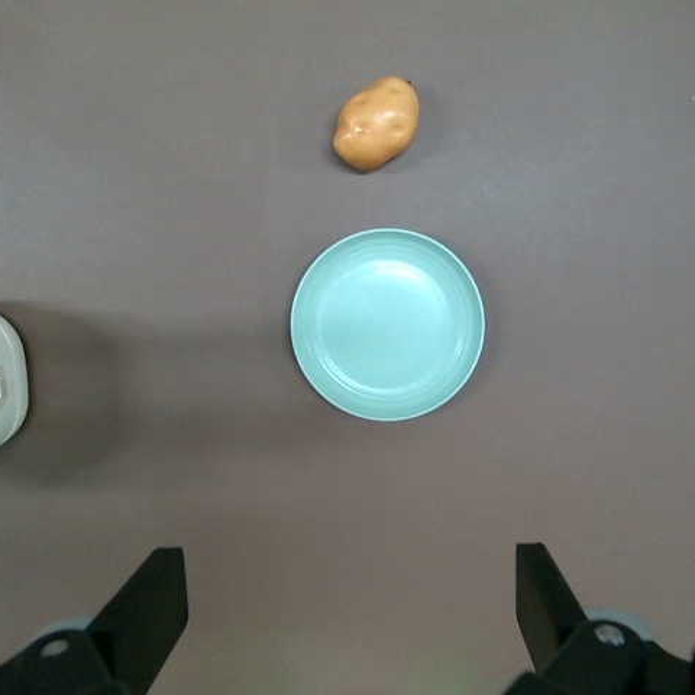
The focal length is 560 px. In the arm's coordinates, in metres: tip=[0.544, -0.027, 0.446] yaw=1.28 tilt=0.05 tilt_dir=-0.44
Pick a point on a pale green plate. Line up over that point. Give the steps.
Pale green plate: pixel (388, 325)
Spot straight below the gripper: (386, 327)
Gap right in the image ≈ 0.001 m
Gap up in the image ≈ 0.002 m
Image right, in the arm's axes = (cos(yaw), sin(yaw)) = (cos(1.28), sin(1.28)) = (0.287, 0.958)
Image up, in the arm's axes = (-sin(yaw), cos(yaw)) = (-0.958, 0.287)
Move = gap right × image right + gap up × image up = 0.001 × (0.287, 0.958) + 0.002 × (-0.958, 0.287) = (-0.002, 0.002) m
Target = tip + move = (0.544, -0.027) + (-0.002, 0.002) = (0.542, -0.025) m
Distance to move = √((-0.002)² + 0.002²) = 0.003 m
Lined up already (within 0.02 m)? 0.003 < 0.02, so yes
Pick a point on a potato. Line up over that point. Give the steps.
Potato: pixel (375, 123)
Spot straight below the gripper: (386, 327)
Gap right in the image ≈ -0.006 m
Gap up in the image ≈ 0.193 m
Image right, in the arm's axes = (cos(yaw), sin(yaw)) = (cos(1.28), sin(1.28)) = (0.287, 0.958)
Image up, in the arm's axes = (-sin(yaw), cos(yaw)) = (-0.958, 0.287)
Move = gap right × image right + gap up × image up = -0.006 × (0.287, 0.958) + 0.193 × (-0.958, 0.287) = (-0.187, 0.050) m
Target = tip + move = (0.544, -0.027) + (-0.187, 0.050) = (0.357, 0.023) m
Distance to move = √((-0.187)² + 0.050²) = 0.194 m
Lined up already (within 0.02 m)? 0.194 ≥ 0.02, so no
